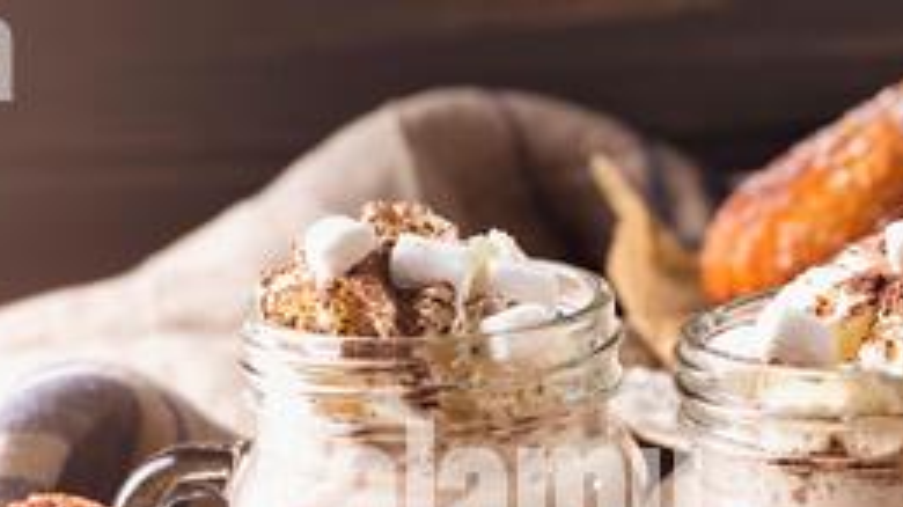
Q: Tell me how far into the scene the mini marshmallow @ (x=814, y=321) sits, measured from the camera.
A) 52 cm
B) 75 cm
A: B)
